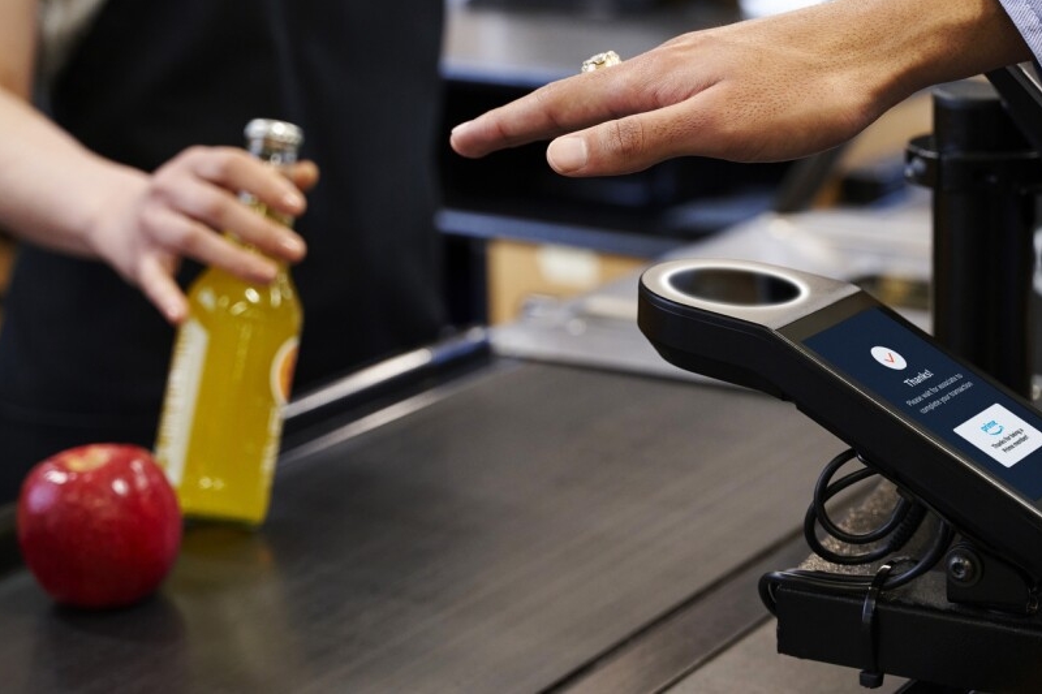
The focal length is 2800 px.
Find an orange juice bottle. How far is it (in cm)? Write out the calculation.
Location: (233, 375)
Edge pixels: (209, 516), (274, 120)
Apparent span = √((274 − 209)² + (516 − 120)²) = 401 px
Actual span ≈ 22.6 cm
Distance from the camera = focal length × actual span / apparent span = 2800 × 22.6 / 401 = 157.8 cm
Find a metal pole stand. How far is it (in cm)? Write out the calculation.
Location: (980, 228)
Edge pixels: (965, 81), (1003, 383)
Apparent span = √((1003 − 965)² + (383 − 81)²) = 304 px
Actual span ≈ 16.0 cm
Distance from the camera = focal length × actual span / apparent span = 2800 × 16.0 / 304 = 147.4 cm
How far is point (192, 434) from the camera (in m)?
1.575
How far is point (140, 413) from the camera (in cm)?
202.2
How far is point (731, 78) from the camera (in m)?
1.202
